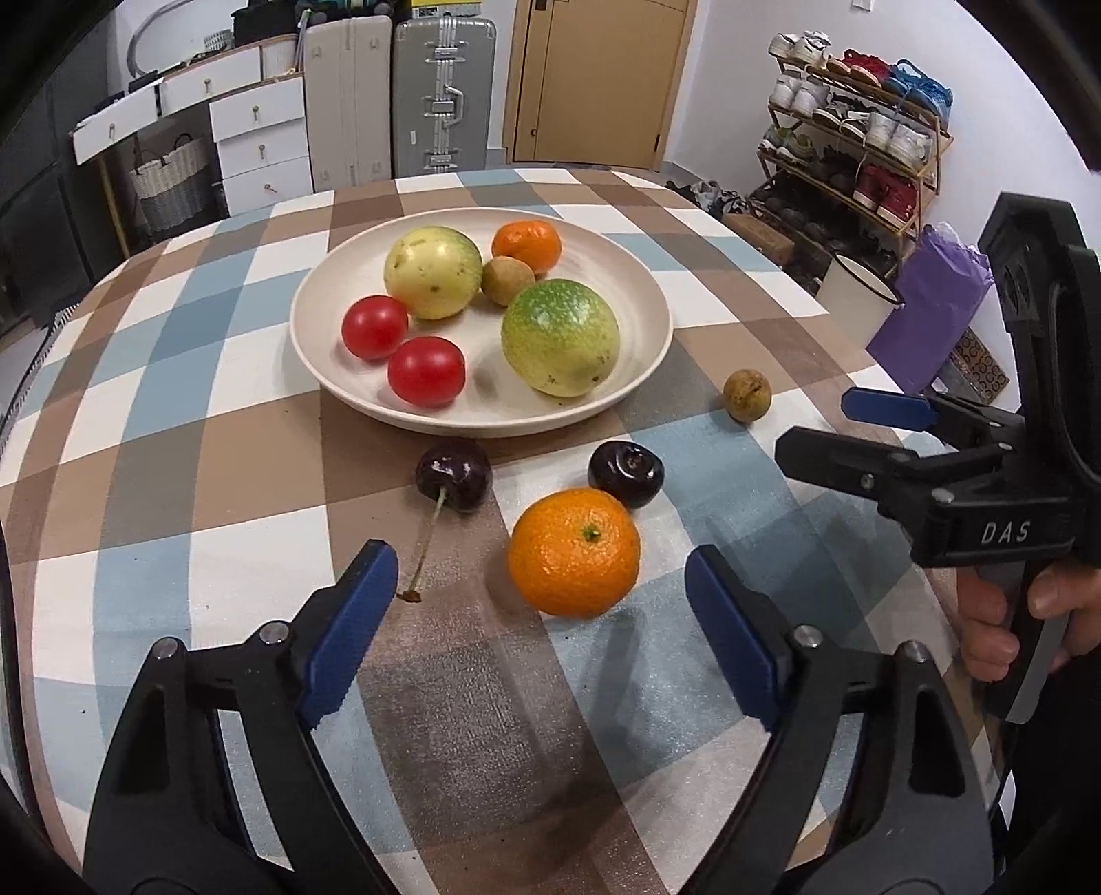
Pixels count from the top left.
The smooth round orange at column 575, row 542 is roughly 0.039 m across.
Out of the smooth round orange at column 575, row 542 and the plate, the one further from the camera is the plate.
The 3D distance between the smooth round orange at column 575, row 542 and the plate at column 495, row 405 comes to 0.086 m.
